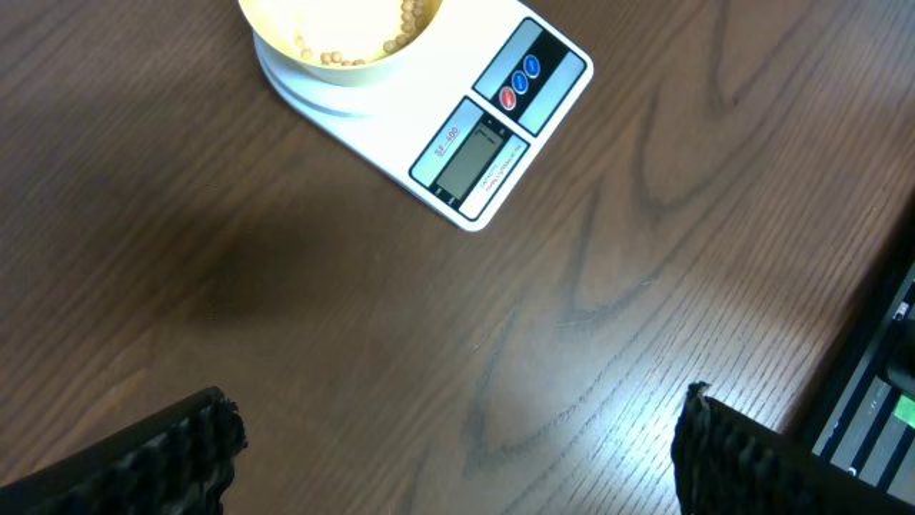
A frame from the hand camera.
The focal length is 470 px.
move to the scale @ (449,123) in tool frame (cm; count right and down and forward as positive) = -0.8, -1.6, 24.7
the display @ (481,148) side relative to gripper (left/right) = right
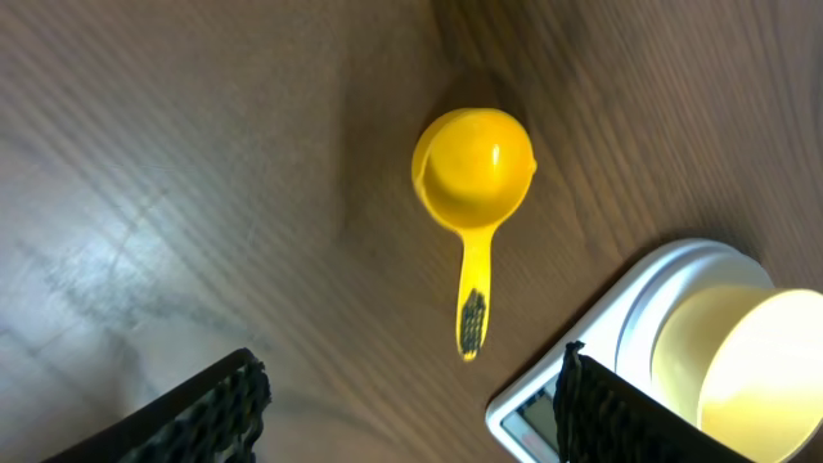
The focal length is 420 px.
move to the yellow measuring spoon @ (472,162) in tool frame (cm; use signs: + is right and down and forward) = 3.3, -0.4, 15.8
the scale @ (689,265) side relative to gripper (left/right) = right
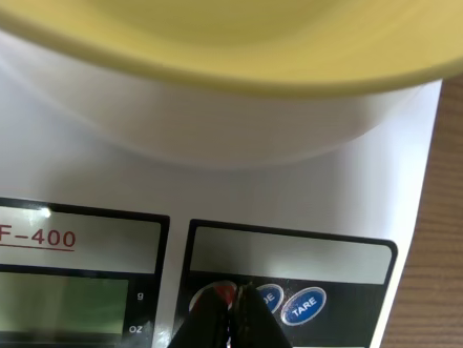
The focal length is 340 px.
move to the scale @ (67,237) in tool frame (cm; positive means right and down and forward) = -4.1, -2.4, 0.1
